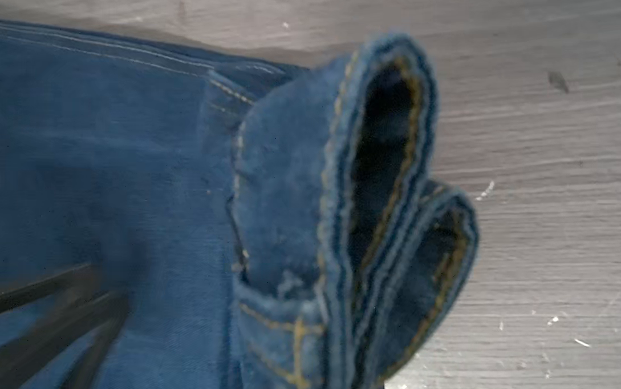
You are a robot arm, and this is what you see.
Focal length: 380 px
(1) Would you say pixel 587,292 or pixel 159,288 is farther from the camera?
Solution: pixel 159,288
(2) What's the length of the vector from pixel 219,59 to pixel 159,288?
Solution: 126 millimetres
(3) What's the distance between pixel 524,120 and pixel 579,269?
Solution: 76 millimetres
